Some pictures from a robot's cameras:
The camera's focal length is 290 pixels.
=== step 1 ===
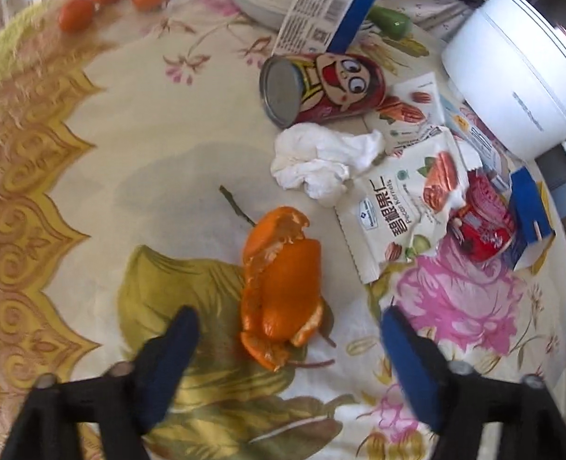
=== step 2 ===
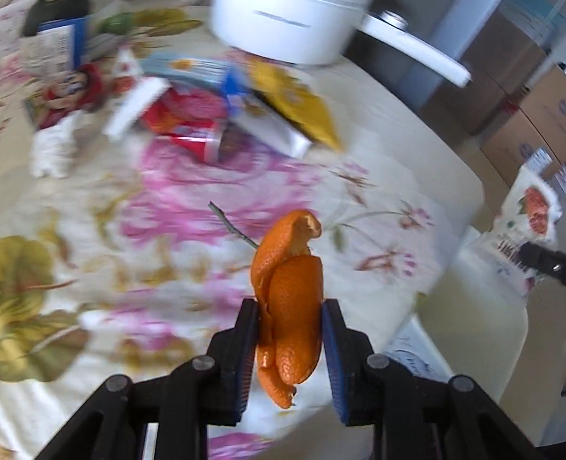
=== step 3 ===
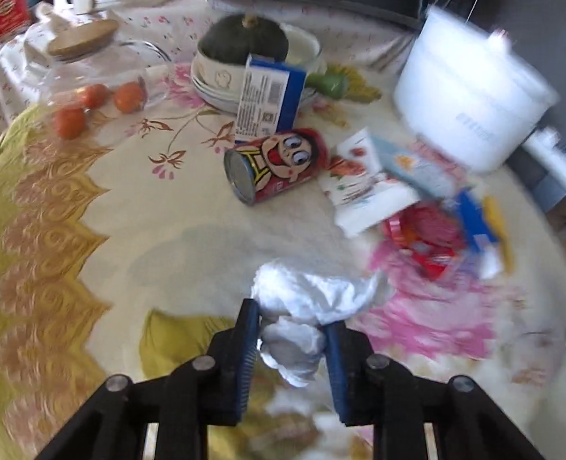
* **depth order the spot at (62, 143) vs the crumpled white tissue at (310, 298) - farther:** the spot at (62, 143)
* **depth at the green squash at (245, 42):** 10 in
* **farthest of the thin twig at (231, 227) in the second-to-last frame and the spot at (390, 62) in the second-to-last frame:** the spot at (390, 62) in the second-to-last frame
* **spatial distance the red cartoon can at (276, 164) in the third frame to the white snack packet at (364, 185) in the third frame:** 3 in
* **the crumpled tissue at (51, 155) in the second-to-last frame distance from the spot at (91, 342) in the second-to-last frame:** 6 in
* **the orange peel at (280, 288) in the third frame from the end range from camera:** 5 in
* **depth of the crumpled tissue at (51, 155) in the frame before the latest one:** 7 in
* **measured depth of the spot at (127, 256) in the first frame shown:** 5 in
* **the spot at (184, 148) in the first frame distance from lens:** 7 in
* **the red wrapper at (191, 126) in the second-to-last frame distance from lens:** 8 in
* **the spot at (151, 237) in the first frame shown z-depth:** 6 in
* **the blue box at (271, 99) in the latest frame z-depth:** 10 in
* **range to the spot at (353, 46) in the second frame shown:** 21 in
